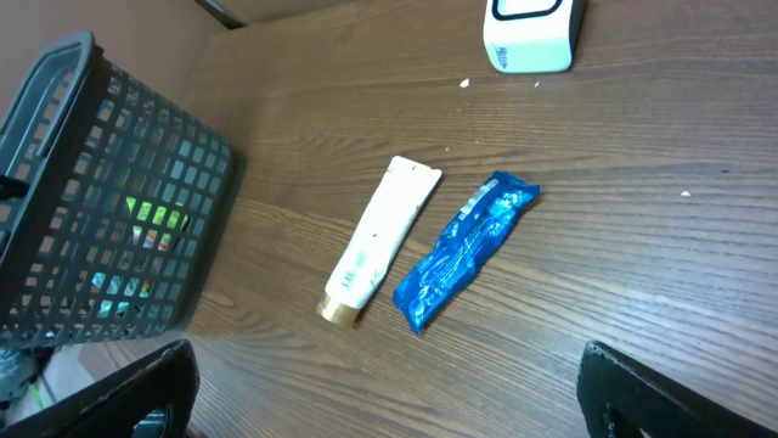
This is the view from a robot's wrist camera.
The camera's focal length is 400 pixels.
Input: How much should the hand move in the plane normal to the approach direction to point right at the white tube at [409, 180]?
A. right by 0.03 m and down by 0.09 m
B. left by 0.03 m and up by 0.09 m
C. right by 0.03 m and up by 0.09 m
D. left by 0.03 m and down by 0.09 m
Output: A
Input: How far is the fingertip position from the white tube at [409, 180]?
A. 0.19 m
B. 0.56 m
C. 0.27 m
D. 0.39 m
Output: D
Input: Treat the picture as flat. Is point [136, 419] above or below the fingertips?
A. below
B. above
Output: A
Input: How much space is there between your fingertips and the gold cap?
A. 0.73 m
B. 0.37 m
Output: B
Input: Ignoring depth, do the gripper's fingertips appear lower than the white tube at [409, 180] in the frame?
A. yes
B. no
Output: A
